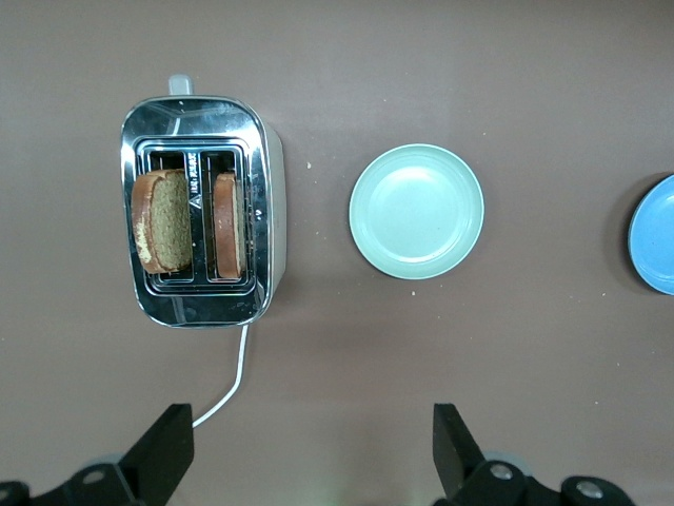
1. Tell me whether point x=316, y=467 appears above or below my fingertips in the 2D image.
In the 2D image, point x=316, y=467 is below the fingertips.
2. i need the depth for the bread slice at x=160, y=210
I'd say 40.2 cm.
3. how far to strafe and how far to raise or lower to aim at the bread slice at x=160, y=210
You'd go 16.8 cm left and 8.8 cm up.
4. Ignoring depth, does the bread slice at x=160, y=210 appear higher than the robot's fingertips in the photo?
Yes.
